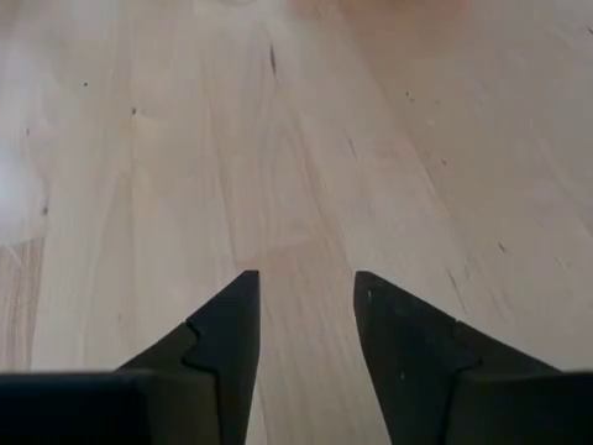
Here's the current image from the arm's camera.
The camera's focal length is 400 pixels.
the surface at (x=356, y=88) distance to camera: 22.0cm
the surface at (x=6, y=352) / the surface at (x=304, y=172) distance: 15.6cm
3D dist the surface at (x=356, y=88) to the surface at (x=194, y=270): 12.9cm
